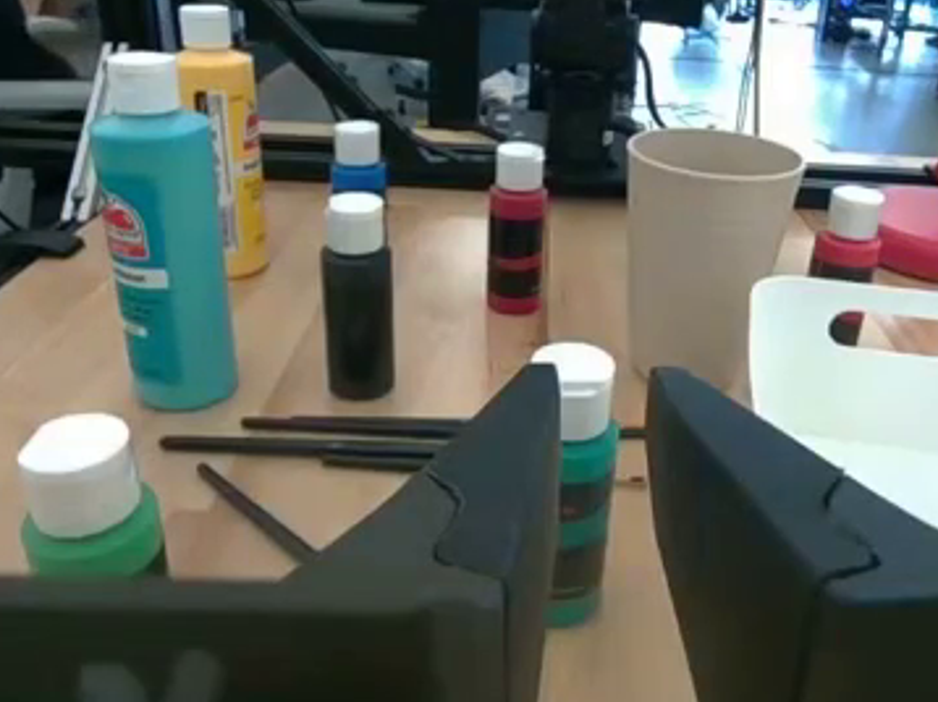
Which of the two gets the larger horizontal pixel coordinate, the beige cup at column 713, row 179 or the black bottle at column 352, row 255? -> the beige cup
Which direction, left or right, is a sideways-moving arm going if it passes over the teal paint bottle at column 585, row 365 before the black bottle at column 352, row 255? -> left
Say the blue bottle at column 155, row 163 is blown rightward. Does it drift toward the middle or the edge of the image? -> the middle
To get closer to the blue bottle at column 155, row 163, which way should the gripper slide sideways in the camera's view, left or right? -> left
If the beige cup at column 713, row 179 were picked up and set down right beside the teal paint bottle at column 585, row 365, would it have moved mostly away from the camera or toward the camera? -> toward the camera
Trimming the image from the top edge downward, which of the blue bottle at column 155, row 163 or the teal paint bottle at column 585, row 365 stays visible longer? -> the teal paint bottle
